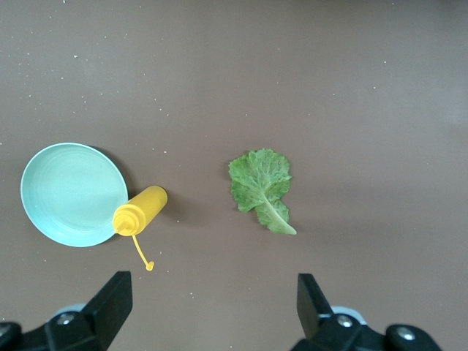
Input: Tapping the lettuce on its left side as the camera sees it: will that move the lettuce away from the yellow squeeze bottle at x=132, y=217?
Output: yes
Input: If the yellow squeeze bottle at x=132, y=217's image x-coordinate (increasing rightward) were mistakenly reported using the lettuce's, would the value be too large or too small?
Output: too large
